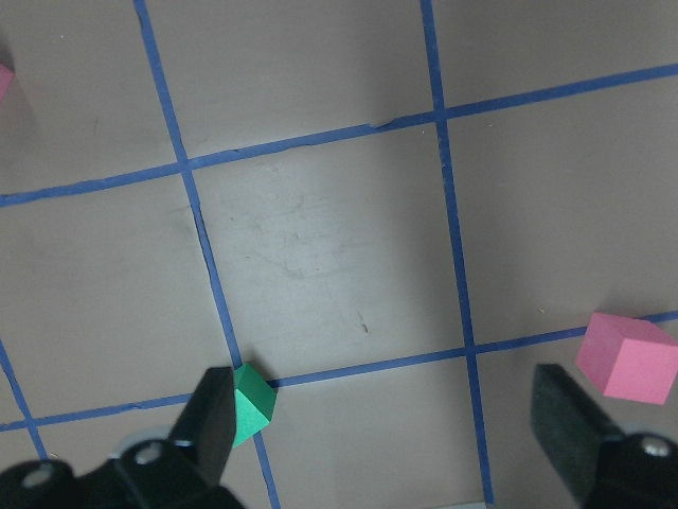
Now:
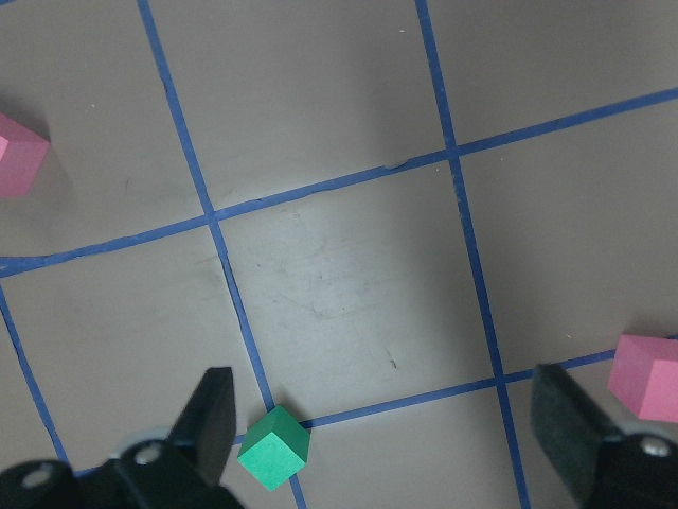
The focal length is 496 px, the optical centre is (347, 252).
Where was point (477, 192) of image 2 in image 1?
[462, 158]
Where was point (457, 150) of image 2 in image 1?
[445, 112]
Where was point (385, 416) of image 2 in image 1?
[353, 379]
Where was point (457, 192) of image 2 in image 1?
[441, 156]
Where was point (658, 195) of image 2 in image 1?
[644, 174]
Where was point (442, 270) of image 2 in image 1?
[420, 237]
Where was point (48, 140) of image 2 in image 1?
[11, 70]
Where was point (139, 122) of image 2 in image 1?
[111, 57]
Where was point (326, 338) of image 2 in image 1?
[298, 299]
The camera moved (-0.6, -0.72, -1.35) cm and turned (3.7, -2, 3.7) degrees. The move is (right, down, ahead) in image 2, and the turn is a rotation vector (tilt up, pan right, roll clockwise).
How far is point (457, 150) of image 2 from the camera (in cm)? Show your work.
Match in image 1: (445, 112)
Lens distortion: small
With the camera's turn undone = (445, 112) rotated by (-3.7, 2, -3.7) degrees = (453, 139)
Shift in y = 139 − 150 = -11 px
Pixels from centre = 139 − 252 = -113 px
Depth = (focal length × move down − pixels from centre × move ahead) / shift = (496 × (-0.72) − (-113) × (-1.35)) / (-11) = (-357.12 − 152.55) / (-11) = -509.67 / (-11) = 46.3 cm
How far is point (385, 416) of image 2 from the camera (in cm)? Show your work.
Match in image 1: (353, 379)
Lens distortion: small
With the camera's turn undone = (353, 379) rotated by (-3.7, 2, -3.7) degrees = (380, 413)
Shift in x = 380 − 385 = -5 px, too small to triangulate
Depth by eye ≈ 52.6 cm
